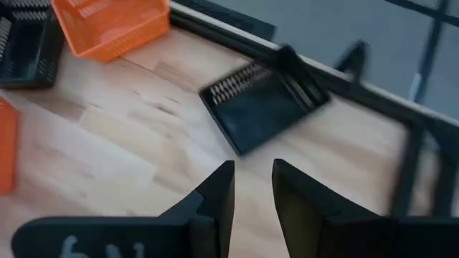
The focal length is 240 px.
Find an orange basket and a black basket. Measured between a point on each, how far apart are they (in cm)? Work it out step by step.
Orange basket: pixel (109, 26), depth: about 40.6 cm
Black basket: pixel (259, 100), depth: about 38.1 cm
Offset in the image plane: about 29.1 cm
Depth offset = 40.6 - 38.1 = 2.5 cm
Distance = sqrt(offset in the image plane^2 + depth offset^2) = sqrt(29.1^2 + 2.5^2) = 29.2 cm
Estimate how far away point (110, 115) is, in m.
0.366
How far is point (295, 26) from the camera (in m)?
1.463
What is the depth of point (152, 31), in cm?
37.3
